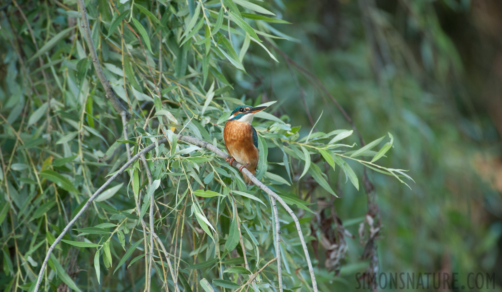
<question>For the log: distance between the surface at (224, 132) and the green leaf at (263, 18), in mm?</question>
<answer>Roughly 172 mm in a straight line.</answer>
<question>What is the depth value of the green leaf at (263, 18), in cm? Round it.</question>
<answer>It's roughly 78 cm from the lens.</answer>
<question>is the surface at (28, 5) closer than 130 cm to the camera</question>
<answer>Yes</answer>
